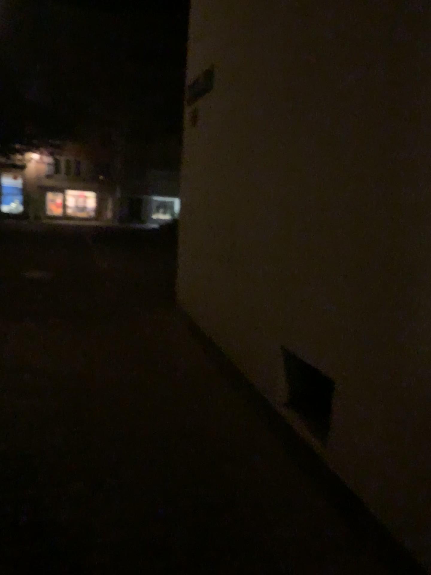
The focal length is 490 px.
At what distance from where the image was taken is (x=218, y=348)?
436 centimetres

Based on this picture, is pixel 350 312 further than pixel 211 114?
No

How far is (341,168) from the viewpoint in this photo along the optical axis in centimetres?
239

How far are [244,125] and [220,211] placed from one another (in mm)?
824

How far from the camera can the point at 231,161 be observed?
13.1ft

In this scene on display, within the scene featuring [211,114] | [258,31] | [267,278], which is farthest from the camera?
[211,114]

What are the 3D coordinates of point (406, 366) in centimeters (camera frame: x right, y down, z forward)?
(75, 33, 190)

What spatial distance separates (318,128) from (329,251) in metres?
0.68

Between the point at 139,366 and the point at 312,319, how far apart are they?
191cm

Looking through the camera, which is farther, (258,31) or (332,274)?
(258,31)

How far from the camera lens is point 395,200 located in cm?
199

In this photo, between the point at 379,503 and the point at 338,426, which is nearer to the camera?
the point at 379,503

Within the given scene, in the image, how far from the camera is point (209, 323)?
180 inches

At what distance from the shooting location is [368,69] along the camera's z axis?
85.4 inches

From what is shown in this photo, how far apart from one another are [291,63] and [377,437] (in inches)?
85.5

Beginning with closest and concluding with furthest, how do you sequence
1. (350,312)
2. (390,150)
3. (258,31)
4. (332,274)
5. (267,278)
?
1. (390,150)
2. (350,312)
3. (332,274)
4. (267,278)
5. (258,31)

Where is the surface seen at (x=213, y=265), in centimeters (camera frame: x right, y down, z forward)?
(-1, -15, 445)

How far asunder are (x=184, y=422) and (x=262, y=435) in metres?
0.52

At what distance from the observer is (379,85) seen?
6.87 feet

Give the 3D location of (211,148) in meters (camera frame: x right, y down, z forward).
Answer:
(-0.03, -1.24, 4.54)

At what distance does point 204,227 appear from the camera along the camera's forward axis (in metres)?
4.79

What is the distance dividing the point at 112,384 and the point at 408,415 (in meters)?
2.39

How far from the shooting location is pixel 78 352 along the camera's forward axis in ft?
14.3
